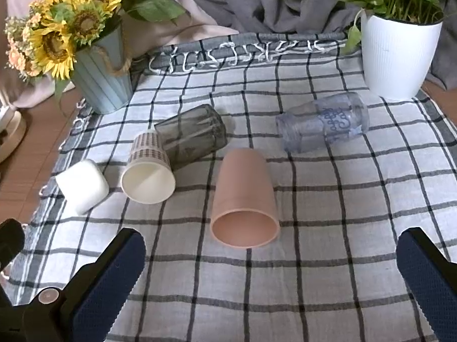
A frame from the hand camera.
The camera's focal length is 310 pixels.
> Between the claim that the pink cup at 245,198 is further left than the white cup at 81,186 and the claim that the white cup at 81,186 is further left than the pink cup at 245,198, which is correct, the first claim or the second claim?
the second claim
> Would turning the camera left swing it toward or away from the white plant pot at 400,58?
away from
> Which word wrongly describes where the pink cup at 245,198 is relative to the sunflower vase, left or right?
left
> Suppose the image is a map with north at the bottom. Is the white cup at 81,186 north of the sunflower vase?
yes
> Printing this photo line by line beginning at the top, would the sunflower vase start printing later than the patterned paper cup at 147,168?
no
